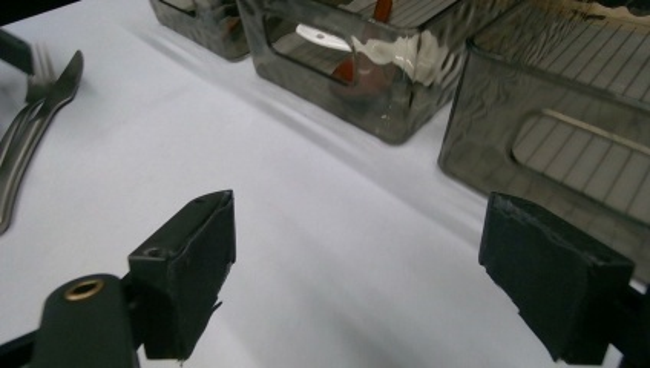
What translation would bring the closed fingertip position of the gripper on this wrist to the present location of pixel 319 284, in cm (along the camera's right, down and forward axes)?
(-1.1, 4.2, 4.8)

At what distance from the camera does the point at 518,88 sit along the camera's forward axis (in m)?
0.13

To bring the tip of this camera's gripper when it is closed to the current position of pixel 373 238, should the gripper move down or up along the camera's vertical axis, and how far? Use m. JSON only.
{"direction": "down", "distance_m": 0.022}

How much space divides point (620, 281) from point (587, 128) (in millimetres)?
85

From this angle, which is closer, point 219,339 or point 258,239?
point 219,339

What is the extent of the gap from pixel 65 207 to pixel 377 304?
0.20m

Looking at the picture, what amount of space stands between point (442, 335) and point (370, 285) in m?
0.04

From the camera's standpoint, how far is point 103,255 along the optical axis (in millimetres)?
182

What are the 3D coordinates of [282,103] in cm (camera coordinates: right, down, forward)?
(-3.2, -6.2, 25.5)

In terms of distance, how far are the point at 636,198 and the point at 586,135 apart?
4.9 centimetres

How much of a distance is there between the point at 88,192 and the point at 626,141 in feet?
0.91

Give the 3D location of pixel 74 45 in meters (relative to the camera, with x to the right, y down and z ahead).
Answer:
(-0.269, -0.149, 0.355)

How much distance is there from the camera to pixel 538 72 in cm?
12.5

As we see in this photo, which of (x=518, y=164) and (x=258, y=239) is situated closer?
(x=518, y=164)

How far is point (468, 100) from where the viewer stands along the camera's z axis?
15.5cm

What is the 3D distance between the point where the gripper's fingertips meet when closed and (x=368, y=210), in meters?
0.07

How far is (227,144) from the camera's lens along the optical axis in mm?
231

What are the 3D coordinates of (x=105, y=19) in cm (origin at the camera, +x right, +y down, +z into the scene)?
(-26.1, -19.6, 39.2)

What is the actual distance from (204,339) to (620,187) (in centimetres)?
22.5

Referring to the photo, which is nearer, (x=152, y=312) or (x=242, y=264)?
(x=152, y=312)

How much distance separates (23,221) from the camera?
20.3cm

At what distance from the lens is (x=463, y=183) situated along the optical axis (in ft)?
0.63

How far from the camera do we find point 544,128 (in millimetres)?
211

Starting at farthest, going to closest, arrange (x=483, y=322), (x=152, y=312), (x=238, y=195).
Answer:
(x=238, y=195)
(x=483, y=322)
(x=152, y=312)

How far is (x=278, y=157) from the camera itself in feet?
0.72

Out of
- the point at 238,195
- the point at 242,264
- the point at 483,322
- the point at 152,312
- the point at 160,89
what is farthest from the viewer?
the point at 160,89

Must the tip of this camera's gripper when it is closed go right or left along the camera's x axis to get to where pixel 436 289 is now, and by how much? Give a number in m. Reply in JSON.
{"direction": "right", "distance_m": 0.043}
